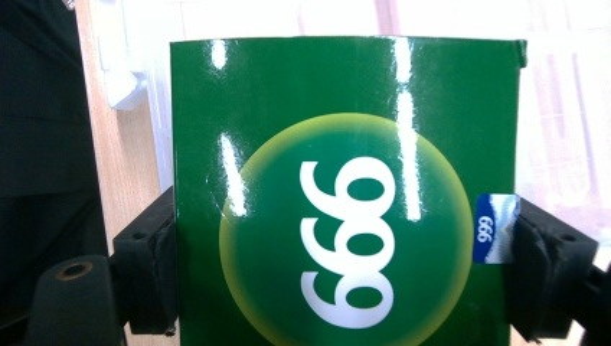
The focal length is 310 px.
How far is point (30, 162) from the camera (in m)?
0.23
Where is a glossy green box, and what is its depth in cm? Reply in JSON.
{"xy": [345, 133], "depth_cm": 6.8}
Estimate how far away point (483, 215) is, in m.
0.07
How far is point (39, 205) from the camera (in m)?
0.24
